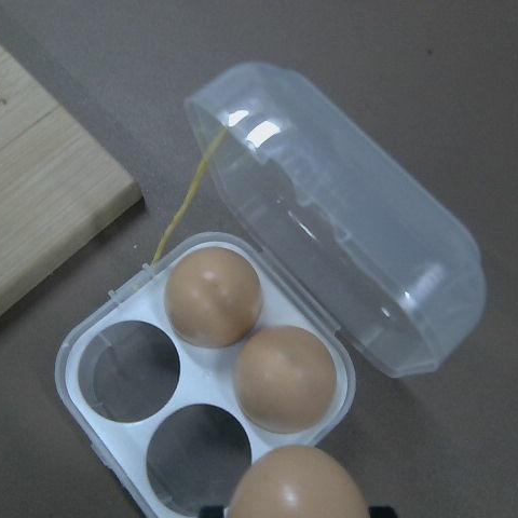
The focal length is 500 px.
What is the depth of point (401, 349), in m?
0.191
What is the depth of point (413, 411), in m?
0.239
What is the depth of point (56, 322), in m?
0.251
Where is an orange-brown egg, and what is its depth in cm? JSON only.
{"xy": [296, 480], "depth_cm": 13.5}
